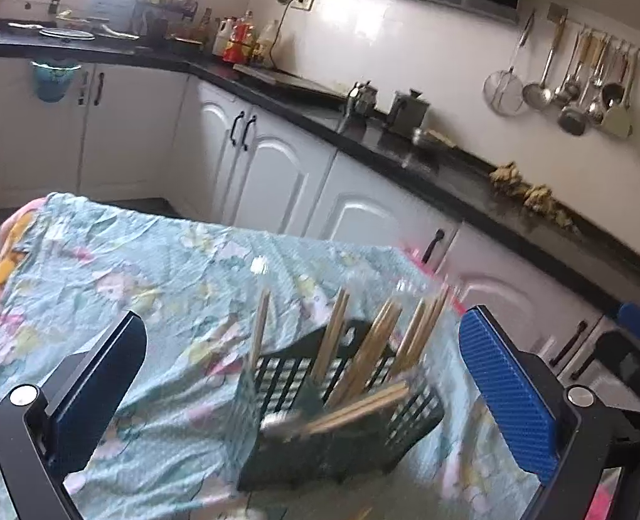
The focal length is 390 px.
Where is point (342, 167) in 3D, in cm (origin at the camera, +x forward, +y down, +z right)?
(100.1, -24.4, 6.0)

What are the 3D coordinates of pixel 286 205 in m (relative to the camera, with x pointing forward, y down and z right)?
(1.164, -0.165, -0.102)

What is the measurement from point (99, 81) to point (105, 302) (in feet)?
3.622

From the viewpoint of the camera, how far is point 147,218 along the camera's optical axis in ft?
2.047

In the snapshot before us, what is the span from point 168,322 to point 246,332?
0.330 ft

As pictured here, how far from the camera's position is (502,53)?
3.667 feet

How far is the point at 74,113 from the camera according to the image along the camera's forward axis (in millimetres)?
1122

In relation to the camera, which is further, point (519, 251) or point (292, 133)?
point (292, 133)

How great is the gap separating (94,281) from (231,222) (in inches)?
36.46

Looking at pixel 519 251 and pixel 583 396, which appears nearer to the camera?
pixel 583 396

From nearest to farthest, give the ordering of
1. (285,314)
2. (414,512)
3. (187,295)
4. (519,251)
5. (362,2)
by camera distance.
(414,512) → (187,295) → (285,314) → (519,251) → (362,2)

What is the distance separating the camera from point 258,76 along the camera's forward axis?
1219 millimetres

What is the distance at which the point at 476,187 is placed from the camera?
3.243 ft

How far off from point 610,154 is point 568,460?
1.327 meters

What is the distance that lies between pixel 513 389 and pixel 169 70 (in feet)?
5.154

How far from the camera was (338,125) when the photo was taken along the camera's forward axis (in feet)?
3.477

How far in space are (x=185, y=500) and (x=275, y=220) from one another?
3.250ft

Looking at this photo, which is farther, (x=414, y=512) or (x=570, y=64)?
(x=570, y=64)

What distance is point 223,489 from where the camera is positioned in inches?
11.72

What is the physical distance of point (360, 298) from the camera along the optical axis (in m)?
0.643

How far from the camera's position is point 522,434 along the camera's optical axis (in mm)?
80

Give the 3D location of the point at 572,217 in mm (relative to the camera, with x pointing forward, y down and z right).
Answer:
(1072, -110, 832)

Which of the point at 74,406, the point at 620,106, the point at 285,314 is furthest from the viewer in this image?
the point at 620,106
